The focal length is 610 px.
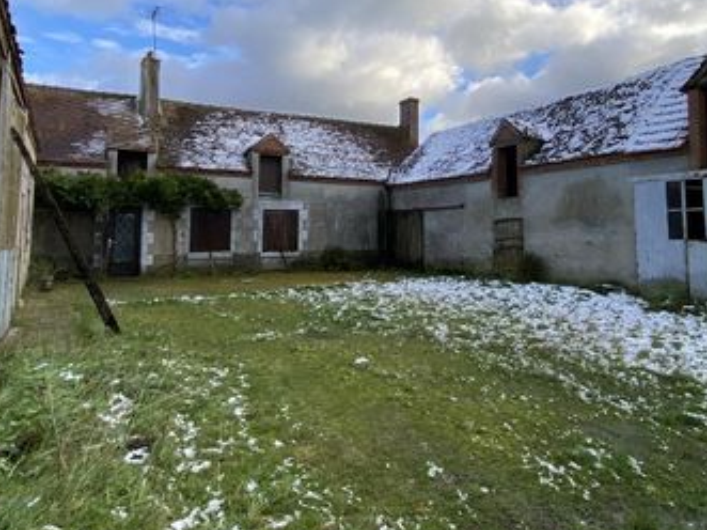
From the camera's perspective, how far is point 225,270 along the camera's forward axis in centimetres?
2204

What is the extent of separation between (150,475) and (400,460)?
1811mm

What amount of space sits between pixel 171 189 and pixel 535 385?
53.4 ft

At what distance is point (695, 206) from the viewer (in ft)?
41.3

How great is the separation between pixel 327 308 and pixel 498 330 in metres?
3.94

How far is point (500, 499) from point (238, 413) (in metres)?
2.67

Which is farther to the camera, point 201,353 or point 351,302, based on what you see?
point 351,302

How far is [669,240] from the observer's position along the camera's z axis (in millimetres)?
13241

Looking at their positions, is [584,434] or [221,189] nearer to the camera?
[584,434]

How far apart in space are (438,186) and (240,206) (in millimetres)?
7125

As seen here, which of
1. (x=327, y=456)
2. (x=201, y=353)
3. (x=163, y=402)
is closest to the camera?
(x=327, y=456)

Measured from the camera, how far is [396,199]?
79.5 ft

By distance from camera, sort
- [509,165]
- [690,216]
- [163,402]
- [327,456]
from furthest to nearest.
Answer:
[509,165] > [690,216] > [163,402] > [327,456]

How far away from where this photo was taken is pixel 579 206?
51.6 feet

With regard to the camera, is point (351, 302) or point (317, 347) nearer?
point (317, 347)

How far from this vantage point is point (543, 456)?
5.03 metres

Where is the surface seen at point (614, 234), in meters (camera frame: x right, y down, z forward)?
(6.56, -0.80, 14.76)

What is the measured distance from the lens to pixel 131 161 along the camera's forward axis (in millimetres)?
21340

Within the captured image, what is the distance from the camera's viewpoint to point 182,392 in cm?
657

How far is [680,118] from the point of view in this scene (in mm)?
13564

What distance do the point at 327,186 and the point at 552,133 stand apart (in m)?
9.38

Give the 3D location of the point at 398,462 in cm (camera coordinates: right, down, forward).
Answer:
(37, 149, 496)

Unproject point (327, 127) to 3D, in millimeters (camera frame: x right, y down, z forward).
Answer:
(-1073, -6226, 26819)
